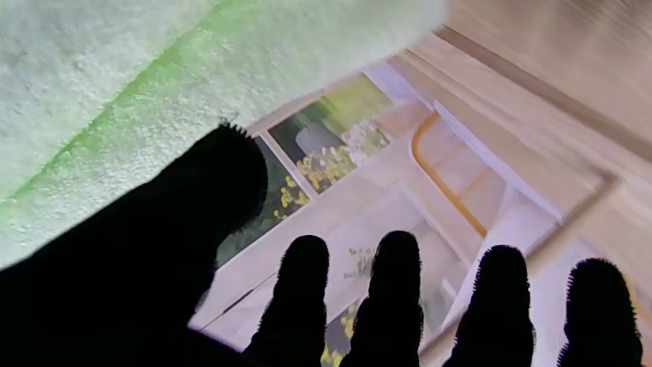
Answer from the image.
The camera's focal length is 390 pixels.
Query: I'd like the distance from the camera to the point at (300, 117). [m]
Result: 0.583 metres
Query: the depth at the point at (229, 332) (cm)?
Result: 47.5 centimetres
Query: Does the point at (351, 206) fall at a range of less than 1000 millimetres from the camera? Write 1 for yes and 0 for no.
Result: 1
